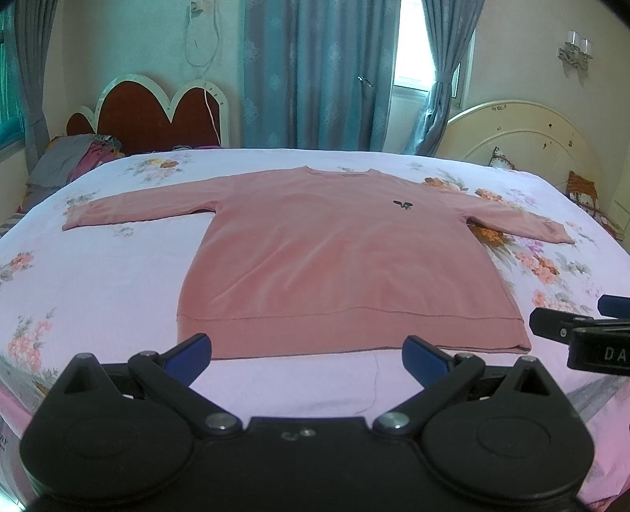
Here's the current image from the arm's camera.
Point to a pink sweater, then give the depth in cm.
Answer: (343, 260), 41.7 centimeters
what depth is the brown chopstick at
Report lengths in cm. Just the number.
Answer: not visible
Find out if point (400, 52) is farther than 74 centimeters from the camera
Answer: yep
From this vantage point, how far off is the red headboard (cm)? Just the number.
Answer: 152.9
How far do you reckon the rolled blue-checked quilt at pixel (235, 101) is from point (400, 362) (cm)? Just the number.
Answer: rolled blue-checked quilt not visible
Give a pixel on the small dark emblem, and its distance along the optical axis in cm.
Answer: (403, 205), 59.2 centimeters
